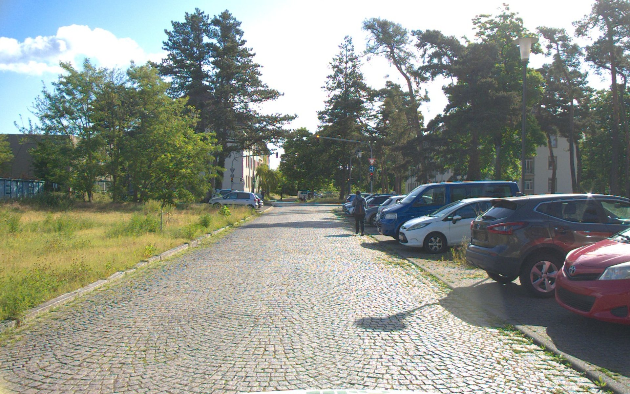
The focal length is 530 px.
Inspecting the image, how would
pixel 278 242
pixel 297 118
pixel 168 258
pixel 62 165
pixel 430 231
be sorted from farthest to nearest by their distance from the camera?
1. pixel 297 118
2. pixel 62 165
3. pixel 278 242
4. pixel 430 231
5. pixel 168 258

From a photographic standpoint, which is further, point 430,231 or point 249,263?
point 430,231

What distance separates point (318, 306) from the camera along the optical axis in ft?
23.4

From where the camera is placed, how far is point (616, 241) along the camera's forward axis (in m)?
6.83

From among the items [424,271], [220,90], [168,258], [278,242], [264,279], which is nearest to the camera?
[264,279]

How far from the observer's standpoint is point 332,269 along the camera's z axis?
35.3 feet

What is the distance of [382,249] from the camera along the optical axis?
51.9 feet

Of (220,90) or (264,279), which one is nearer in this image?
(264,279)

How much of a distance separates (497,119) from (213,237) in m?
27.1

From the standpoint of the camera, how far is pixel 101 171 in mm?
35862

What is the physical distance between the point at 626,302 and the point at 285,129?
2211 inches

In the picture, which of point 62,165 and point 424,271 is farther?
point 62,165

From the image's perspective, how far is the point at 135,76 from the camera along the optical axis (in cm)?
3770

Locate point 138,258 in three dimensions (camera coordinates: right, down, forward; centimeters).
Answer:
(-391, 133, 1137)

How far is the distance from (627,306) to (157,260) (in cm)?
966

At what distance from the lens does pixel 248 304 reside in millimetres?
7145

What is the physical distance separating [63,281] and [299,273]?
403cm

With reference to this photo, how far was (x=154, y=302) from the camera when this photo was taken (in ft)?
24.3

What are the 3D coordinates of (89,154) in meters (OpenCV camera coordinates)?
(-15.18, -2.45, 34.87)

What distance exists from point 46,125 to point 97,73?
5.07 meters

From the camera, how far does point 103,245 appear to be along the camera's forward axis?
1379cm

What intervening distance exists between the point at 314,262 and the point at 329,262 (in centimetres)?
32

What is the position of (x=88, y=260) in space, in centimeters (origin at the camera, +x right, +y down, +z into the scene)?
(-458, 126, 1046)
